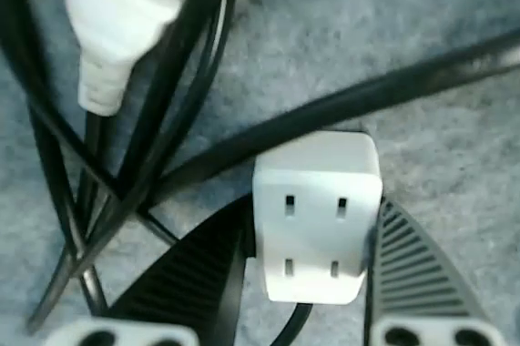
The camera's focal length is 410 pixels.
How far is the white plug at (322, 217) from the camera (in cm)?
11.8
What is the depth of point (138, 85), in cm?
13.0
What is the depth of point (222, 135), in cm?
13.4
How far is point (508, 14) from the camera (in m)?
0.12
